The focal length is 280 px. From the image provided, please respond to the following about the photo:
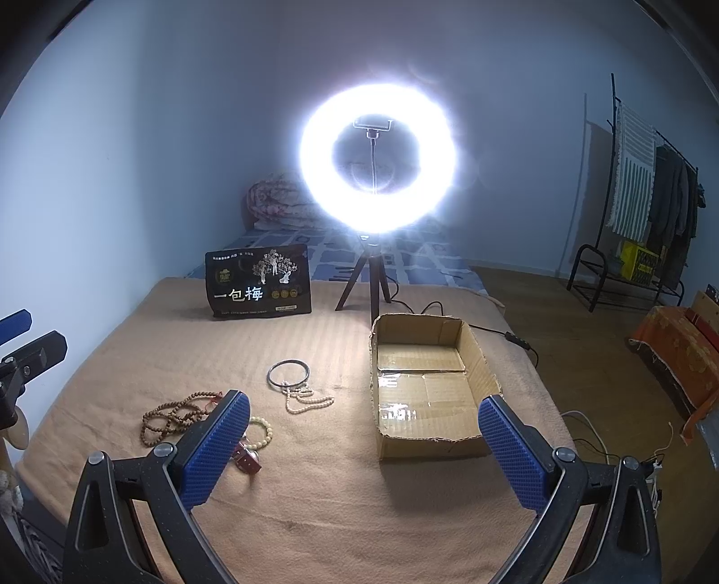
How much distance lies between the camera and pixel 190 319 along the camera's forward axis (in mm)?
567

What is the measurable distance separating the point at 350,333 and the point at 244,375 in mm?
229

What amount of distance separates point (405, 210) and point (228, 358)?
1.399 ft

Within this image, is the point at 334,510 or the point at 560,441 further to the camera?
the point at 560,441

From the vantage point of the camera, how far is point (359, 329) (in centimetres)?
57.3

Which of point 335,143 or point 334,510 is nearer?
point 334,510

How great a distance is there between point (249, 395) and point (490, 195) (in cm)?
185.1

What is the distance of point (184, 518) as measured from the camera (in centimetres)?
4.0

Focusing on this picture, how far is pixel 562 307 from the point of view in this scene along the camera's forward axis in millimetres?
1422

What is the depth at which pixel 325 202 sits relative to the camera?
0.49 metres

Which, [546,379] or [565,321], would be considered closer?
[546,379]

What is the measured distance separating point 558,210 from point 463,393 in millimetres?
1967

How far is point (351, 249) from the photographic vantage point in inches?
41.31

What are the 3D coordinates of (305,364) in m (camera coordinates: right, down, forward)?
(-0.098, 0.091, 0.471)

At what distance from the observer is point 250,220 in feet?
4.15

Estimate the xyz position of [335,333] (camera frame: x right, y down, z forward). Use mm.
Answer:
(-54, 43, 562)

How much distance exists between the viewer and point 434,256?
103.4cm

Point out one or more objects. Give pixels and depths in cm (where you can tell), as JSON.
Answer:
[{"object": "empty cardboard box", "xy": [425, 387], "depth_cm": 42.8}, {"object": "bangle", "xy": [289, 373]}, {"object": "clothes rack", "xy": [613, 150]}]
